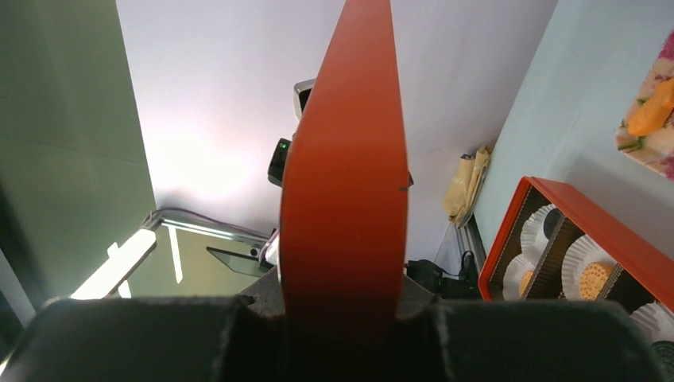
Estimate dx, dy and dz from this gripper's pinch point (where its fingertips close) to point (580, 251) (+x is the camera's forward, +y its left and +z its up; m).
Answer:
(0.245, -0.282, -0.054)

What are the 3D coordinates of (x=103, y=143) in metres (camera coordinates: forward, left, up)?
(1.219, 0.848, 0.170)

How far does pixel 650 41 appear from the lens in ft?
1.254

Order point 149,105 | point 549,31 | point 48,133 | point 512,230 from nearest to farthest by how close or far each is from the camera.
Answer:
1. point 512,230
2. point 549,31
3. point 149,105
4. point 48,133

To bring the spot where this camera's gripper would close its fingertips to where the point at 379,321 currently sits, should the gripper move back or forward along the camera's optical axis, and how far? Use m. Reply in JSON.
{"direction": "back", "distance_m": 0.083}

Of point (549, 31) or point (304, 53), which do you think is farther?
point (304, 53)

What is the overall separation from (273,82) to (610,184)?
69.4 cm

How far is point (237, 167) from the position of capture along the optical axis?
96.8cm

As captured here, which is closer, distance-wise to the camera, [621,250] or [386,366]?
[386,366]

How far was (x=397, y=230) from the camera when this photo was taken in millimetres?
61

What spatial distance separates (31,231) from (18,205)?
5.05 inches

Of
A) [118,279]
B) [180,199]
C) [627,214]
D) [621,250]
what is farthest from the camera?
[180,199]

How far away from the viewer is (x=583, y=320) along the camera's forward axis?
3.2cm

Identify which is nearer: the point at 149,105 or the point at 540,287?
the point at 540,287

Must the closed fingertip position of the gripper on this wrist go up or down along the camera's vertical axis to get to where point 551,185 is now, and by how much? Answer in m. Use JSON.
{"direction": "up", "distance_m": 0.025}

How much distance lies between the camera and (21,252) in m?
1.575

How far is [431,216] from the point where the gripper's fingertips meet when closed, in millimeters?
894

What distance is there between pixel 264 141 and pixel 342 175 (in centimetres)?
88.6

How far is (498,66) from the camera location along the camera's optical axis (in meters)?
0.750

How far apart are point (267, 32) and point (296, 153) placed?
2.628 ft

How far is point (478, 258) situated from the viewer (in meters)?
0.724

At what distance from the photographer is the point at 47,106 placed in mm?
1205

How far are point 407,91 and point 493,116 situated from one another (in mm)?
215

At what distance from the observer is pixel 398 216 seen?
0.061 metres

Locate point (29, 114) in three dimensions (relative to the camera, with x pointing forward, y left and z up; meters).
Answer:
(1.236, 1.131, 0.280)

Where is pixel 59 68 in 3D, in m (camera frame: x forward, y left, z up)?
(1.152, 0.955, 0.418)

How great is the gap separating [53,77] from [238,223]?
33.01 inches
